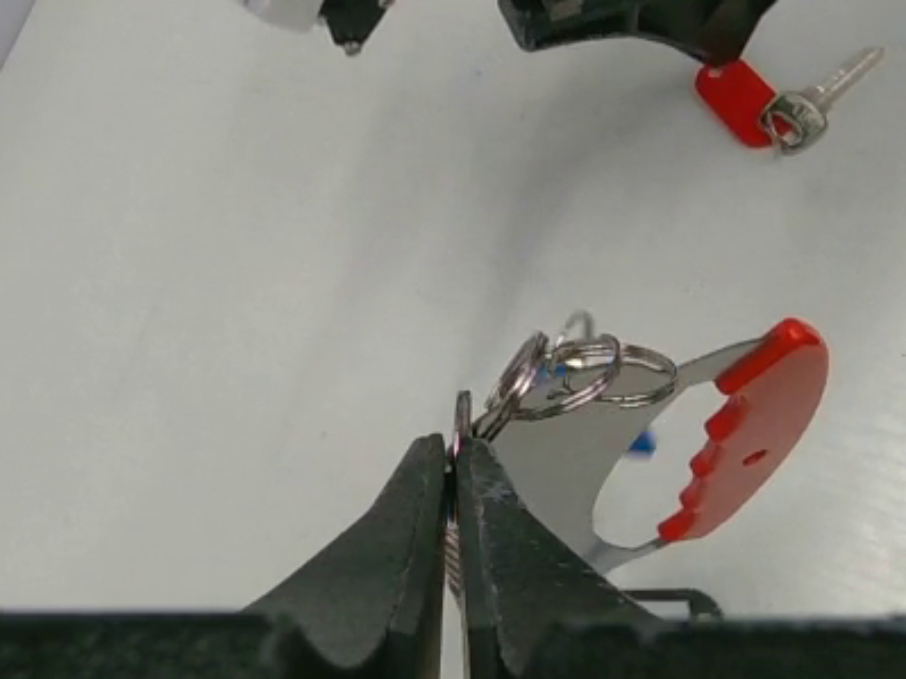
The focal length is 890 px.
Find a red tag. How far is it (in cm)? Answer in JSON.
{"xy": [736, 91], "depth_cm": 35.0}
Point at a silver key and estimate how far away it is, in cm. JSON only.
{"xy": [798, 114], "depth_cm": 33.9}
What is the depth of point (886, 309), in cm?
30.6
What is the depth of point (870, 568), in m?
0.284
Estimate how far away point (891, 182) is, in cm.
31.8
